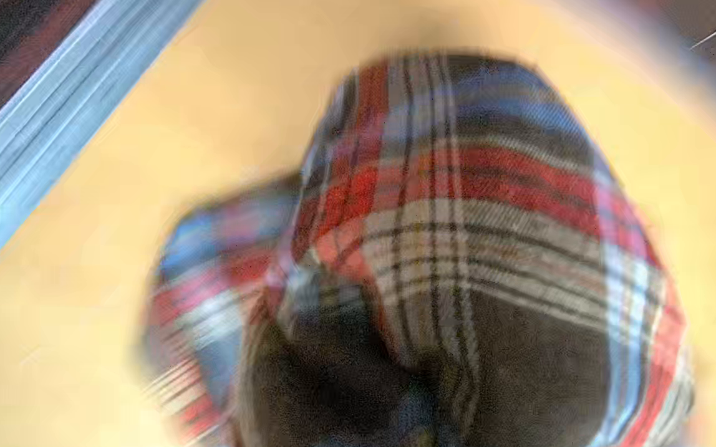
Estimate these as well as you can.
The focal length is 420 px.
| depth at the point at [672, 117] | 37.3 centimeters |
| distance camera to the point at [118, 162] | 30.3 centimeters |
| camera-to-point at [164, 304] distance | 29.8 centimeters |
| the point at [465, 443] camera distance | 8.0 centimeters |
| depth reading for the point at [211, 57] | 31.9 centimeters |
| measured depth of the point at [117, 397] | 28.9 centimeters |
